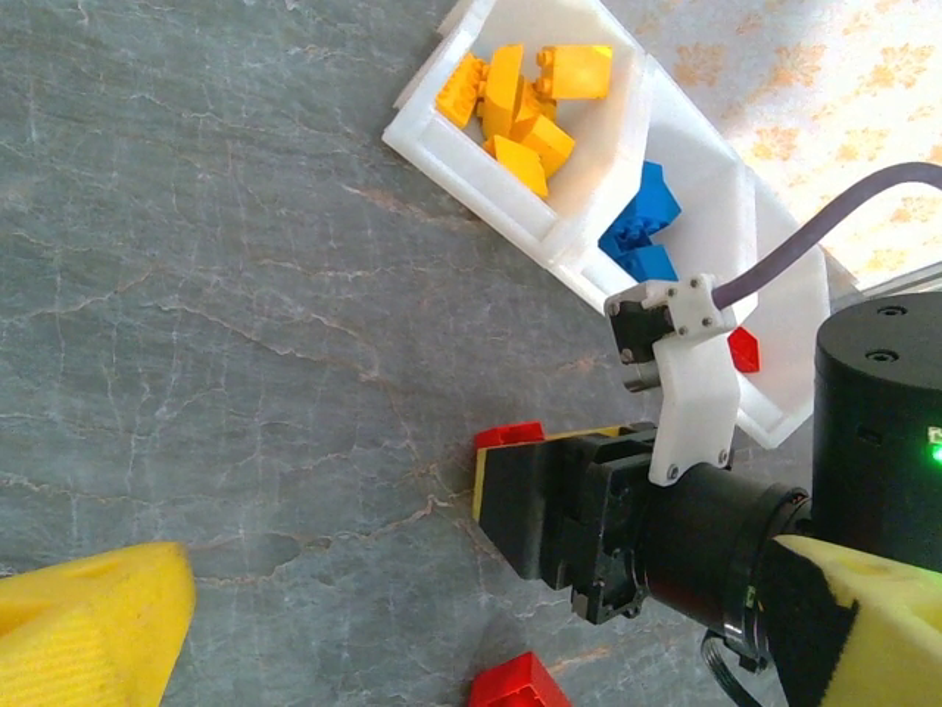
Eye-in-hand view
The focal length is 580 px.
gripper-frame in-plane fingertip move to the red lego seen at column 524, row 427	right 2.7 cm / down 8.8 cm
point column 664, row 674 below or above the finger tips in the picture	below
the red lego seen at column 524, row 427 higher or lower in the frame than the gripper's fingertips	higher
